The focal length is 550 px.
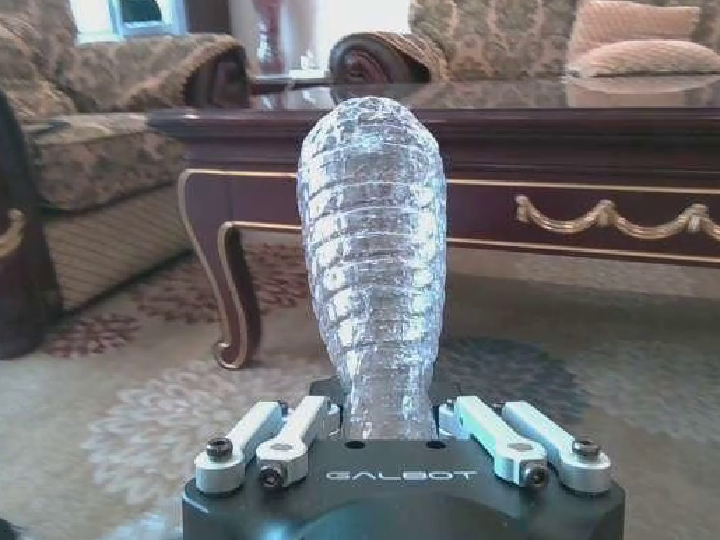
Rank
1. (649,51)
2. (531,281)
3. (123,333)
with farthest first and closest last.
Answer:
(649,51)
(531,281)
(123,333)

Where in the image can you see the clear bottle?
(375, 270)

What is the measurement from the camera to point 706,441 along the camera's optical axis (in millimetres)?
863

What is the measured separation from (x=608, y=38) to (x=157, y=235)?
1852 mm

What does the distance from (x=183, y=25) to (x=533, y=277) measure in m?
2.346

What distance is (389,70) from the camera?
2.021m

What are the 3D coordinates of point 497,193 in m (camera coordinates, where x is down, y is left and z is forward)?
(-0.111, -0.199, 0.799)

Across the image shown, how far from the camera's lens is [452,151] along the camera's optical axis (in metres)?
0.792

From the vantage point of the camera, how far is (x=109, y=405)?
1.020 meters

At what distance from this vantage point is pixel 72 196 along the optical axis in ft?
4.082

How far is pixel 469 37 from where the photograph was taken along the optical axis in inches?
95.12

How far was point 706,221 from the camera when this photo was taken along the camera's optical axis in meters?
0.714

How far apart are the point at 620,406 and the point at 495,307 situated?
0.440 metres

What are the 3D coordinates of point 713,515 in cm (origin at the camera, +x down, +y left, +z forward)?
(32.7, -47.0, 72.7)

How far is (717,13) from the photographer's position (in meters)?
2.094

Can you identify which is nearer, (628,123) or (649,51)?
(628,123)

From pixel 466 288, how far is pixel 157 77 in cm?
112.1

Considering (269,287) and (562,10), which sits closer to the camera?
(269,287)
